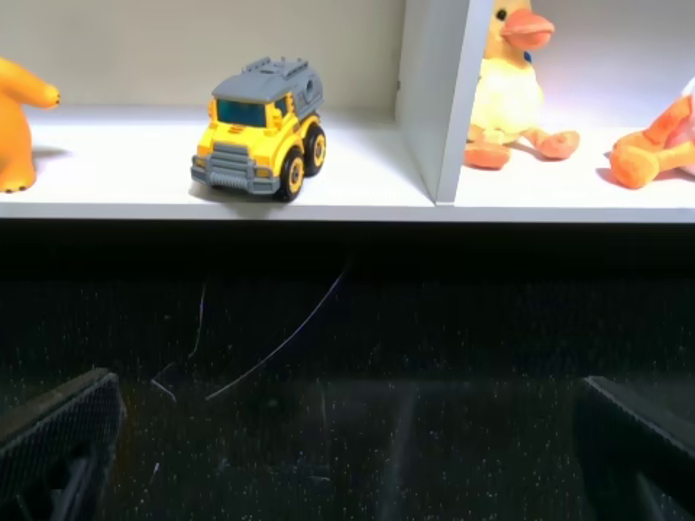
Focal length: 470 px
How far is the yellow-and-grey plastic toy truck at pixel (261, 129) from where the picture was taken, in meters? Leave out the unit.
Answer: 0.264
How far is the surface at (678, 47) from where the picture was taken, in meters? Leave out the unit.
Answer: 0.407
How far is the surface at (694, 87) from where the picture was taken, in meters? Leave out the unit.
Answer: 0.344
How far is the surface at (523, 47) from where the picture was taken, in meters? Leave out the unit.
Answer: 0.340
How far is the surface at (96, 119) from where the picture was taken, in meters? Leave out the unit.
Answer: 0.405
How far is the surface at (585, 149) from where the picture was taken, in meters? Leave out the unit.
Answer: 0.389
